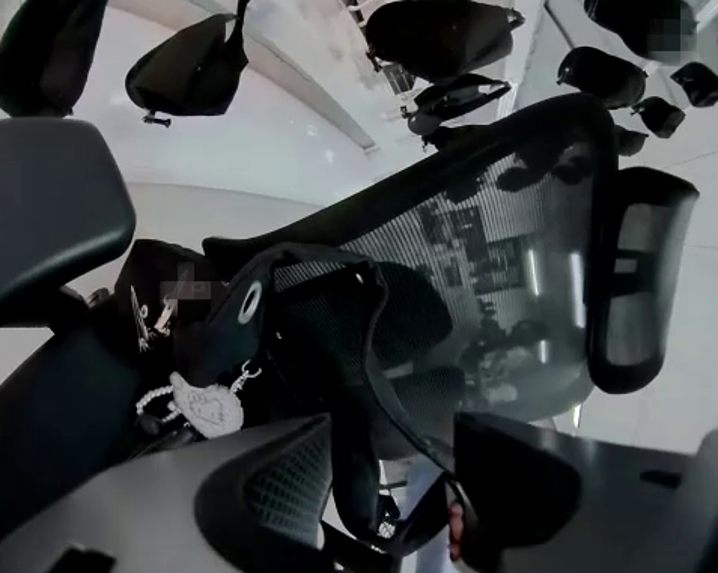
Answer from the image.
> When you look at this photo, can you tell me which of the two, the surface at (200, 172) or the surface at (471, 334), is positioned farther away from the camera that took it?
the surface at (200, 172)
> What's the depth to the surface at (459, 227)?
22.4 centimeters
> What's the depth of the surface at (387, 450) in this frame?
35.3 centimeters
> Note to self: check how much farther the surface at (360, 172) is from the camera than the surface at (556, 265).
134.5 centimeters
> the camera and the surface at (355, 149) more than 200 centimeters apart? (Y/N)
N
